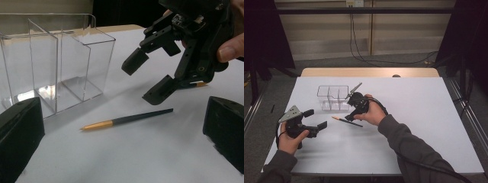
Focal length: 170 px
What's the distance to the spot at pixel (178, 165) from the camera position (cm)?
19.1

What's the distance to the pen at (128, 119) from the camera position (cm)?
22.0

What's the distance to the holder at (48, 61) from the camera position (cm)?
15.1

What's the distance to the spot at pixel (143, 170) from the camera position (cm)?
17.5

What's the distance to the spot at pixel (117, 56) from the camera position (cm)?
38.4

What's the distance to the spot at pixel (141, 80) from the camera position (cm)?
32.1

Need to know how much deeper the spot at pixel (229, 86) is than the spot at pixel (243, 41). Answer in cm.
21.7

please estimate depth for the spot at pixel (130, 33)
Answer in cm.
55.1

